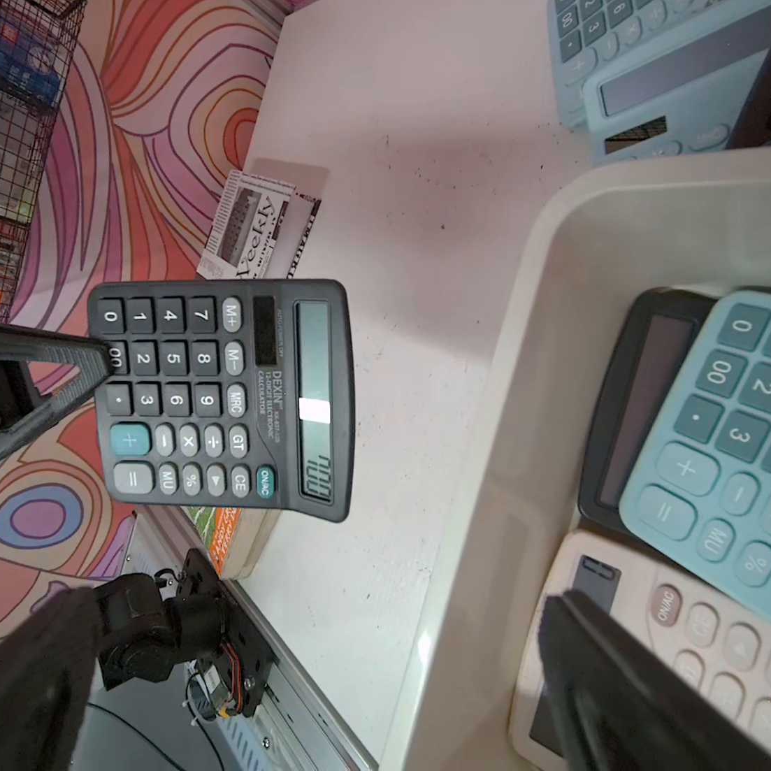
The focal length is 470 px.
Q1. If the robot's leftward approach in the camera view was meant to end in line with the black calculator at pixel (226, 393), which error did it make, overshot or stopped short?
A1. stopped short

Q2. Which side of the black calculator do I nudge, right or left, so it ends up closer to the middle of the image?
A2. left

